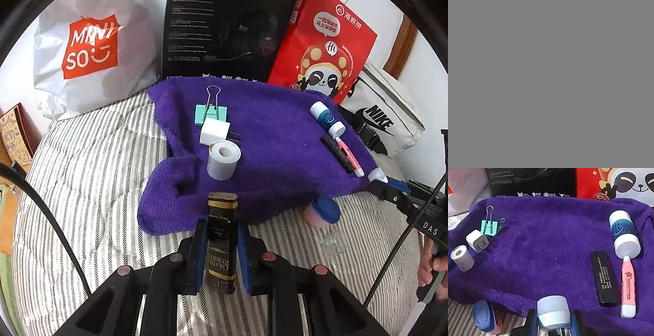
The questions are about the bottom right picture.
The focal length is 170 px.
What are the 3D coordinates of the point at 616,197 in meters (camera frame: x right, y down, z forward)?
(0.116, -0.100, 0.274)

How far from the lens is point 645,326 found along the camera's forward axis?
11.9 cm

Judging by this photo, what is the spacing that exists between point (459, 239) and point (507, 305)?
182 millimetres

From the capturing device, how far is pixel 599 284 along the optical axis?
18.3 cm

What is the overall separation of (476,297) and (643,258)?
0.727 ft

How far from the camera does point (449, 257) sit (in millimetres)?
242

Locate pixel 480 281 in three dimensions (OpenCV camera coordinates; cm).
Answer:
(-10.1, 4.0, 22.1)

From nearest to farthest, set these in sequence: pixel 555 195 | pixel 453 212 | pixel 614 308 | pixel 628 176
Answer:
1. pixel 614 308
2. pixel 628 176
3. pixel 555 195
4. pixel 453 212

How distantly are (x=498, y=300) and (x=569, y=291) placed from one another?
0.274ft

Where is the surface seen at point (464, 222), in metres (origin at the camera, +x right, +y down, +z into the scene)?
(-0.166, -0.061, 0.288)

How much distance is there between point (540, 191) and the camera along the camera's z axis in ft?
1.128

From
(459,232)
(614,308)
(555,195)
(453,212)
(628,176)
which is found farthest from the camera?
(453,212)

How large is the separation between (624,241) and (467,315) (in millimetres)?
226

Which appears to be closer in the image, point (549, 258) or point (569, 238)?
point (549, 258)

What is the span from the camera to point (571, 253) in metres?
0.235

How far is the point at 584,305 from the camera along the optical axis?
0.178 m

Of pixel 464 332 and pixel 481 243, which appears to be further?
pixel 481 243

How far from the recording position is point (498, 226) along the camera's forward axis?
288 mm

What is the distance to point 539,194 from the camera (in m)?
0.351

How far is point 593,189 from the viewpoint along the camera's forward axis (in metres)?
0.284

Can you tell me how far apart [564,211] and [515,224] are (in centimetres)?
9.2

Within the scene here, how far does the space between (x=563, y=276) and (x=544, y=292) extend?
1.25 inches

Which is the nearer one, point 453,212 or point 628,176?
point 628,176
